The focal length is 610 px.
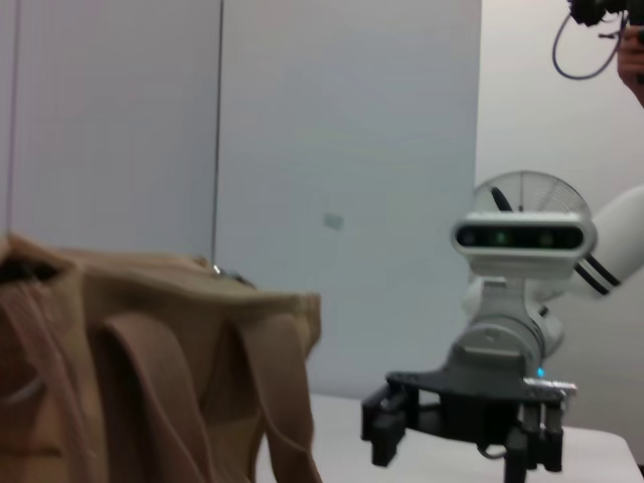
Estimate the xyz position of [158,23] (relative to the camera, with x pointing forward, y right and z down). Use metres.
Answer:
(0.818, -0.207, -0.292)

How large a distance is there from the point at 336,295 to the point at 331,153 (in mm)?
218

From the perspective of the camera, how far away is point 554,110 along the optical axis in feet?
7.34

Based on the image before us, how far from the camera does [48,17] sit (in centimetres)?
63.2

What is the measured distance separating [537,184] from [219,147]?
1.68 m

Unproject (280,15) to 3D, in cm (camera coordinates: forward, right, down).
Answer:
(94.5, -5.4, -35.1)

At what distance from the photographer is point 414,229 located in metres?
0.91

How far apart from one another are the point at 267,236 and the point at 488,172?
1552mm

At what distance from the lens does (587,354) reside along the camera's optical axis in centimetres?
208.3

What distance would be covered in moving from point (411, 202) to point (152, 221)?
37.1cm

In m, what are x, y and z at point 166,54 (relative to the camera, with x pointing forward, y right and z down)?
(0.836, -0.201, -0.257)

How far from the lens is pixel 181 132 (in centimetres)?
88.0

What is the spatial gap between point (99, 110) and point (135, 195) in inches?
4.64

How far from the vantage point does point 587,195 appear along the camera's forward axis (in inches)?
88.11

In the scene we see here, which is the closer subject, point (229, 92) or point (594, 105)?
point (229, 92)

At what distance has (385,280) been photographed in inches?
36.33

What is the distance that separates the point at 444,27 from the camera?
877 millimetres

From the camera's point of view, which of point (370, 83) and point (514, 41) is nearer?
point (370, 83)

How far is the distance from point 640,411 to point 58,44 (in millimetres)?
2080

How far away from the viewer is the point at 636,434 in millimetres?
2055

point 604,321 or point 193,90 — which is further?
point 604,321
